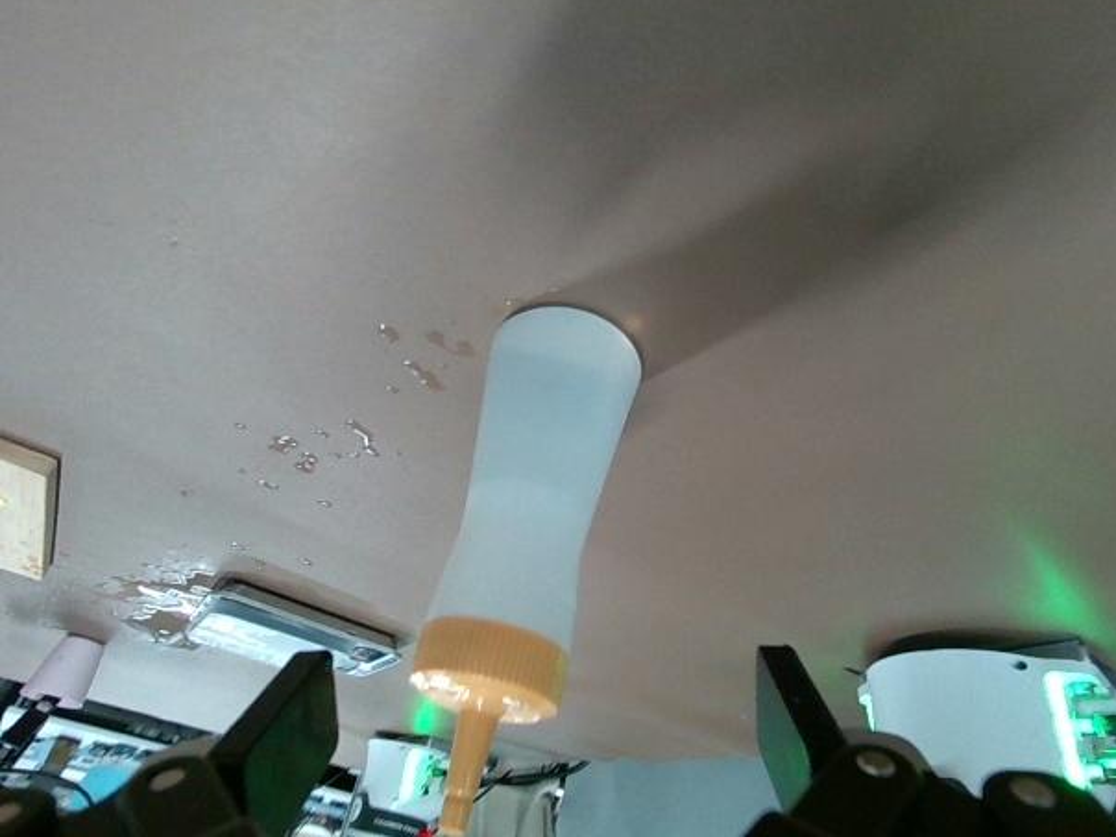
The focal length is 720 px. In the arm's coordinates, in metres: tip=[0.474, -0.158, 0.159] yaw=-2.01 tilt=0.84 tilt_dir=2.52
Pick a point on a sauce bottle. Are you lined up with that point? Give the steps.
Sauce bottle: pixel (536, 505)
Spot straight below the gripper: (649, 200)
Error right in the picture ≈ -0.025 m
Error up in the picture ≈ -0.070 m
Picture right, in the arm's axes = (cos(yaw), sin(yaw)) = (cos(-2.01), sin(-2.01)) = (-0.425, -0.905)
Picture up, in the arm's axes = (-sin(yaw), cos(yaw)) = (0.905, -0.425)
Move = error right * picture right + error up * picture up = -0.025 * (-0.425, -0.905) + (-0.070) * (0.905, -0.425) = (-0.053, 0.052) m
New position = tip + move = (0.474, -0.158) + (-0.053, 0.052) = (0.421, -0.106) m
Length of the move = sqrt((-0.053)^2 + 0.052^2) = 0.074 m
Lined up (within 0.02 m)? 0.074 >= 0.02, so no
